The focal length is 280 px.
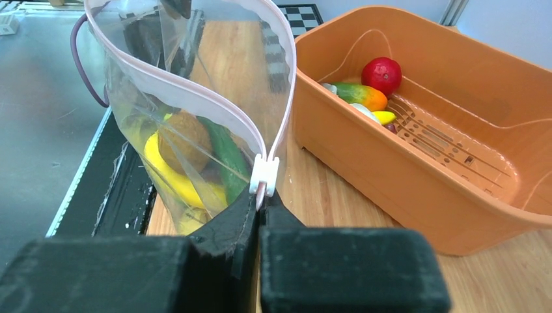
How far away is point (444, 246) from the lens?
1.169ft

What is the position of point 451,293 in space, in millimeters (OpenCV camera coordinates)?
(233, 181, 361)

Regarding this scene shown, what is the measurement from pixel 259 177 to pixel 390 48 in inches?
19.91

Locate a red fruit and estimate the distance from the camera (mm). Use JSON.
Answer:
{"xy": [381, 74], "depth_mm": 497}

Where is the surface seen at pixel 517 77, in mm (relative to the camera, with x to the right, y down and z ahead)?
(360, -114, 408)

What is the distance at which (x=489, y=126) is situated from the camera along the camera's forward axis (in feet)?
1.533

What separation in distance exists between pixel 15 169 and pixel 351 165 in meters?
0.538

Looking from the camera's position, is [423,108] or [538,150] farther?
[423,108]

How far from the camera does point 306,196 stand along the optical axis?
44.3cm

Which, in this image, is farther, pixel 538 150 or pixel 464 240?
pixel 538 150

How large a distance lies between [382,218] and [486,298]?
0.514 feet

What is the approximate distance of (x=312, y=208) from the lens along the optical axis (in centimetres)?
43.0

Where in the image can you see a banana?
[166,173]

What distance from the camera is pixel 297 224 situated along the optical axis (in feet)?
0.294

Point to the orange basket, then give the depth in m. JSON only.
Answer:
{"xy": [390, 176], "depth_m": 0.346}

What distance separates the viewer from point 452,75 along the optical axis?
1.552 ft

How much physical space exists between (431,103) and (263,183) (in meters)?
0.511

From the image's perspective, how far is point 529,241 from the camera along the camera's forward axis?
0.408 metres

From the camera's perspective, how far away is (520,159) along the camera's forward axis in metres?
0.443

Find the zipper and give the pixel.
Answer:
(195, 97)

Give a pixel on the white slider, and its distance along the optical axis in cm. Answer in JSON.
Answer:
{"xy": [264, 175], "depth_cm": 12.2}
